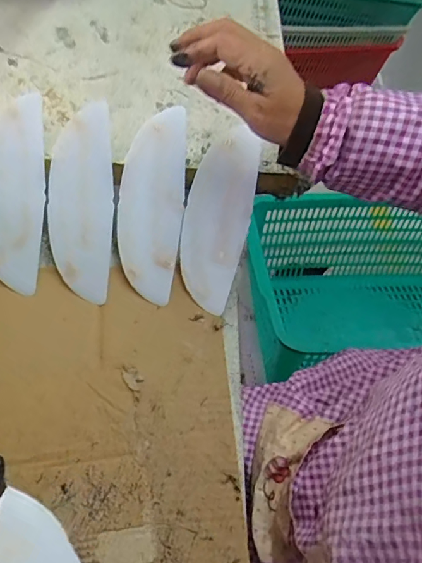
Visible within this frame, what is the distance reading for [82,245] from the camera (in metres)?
0.523

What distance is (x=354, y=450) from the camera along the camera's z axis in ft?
1.187

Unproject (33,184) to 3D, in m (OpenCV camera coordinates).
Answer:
(-0.201, -0.108, 0.519)

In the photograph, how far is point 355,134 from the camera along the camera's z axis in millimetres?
415

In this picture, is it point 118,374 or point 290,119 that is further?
point 118,374

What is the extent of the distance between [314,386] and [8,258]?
38.1 centimetres

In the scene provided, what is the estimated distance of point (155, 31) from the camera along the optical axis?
67.4 cm

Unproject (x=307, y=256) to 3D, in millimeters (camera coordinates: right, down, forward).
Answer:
(229, -57, 1174)

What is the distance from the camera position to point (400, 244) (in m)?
1.164

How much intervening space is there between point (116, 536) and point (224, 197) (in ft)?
1.212

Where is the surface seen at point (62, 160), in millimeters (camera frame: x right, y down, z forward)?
(-167, -135, 524)

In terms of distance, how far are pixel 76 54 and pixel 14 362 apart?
415 mm

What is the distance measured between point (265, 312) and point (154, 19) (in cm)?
61.6

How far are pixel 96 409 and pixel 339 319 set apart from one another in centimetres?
81.1

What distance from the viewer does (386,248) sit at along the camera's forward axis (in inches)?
46.52

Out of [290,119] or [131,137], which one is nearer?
[290,119]

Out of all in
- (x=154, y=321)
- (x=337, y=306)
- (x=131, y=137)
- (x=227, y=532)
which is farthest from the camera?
(x=337, y=306)

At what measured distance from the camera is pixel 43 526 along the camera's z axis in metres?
0.232

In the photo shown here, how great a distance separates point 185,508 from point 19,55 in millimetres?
581

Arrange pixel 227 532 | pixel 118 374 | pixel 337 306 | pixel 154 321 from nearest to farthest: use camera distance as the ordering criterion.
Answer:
1. pixel 227 532
2. pixel 118 374
3. pixel 154 321
4. pixel 337 306

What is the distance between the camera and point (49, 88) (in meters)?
0.589

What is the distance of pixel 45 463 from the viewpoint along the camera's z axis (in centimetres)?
41.2

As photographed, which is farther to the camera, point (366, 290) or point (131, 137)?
point (366, 290)
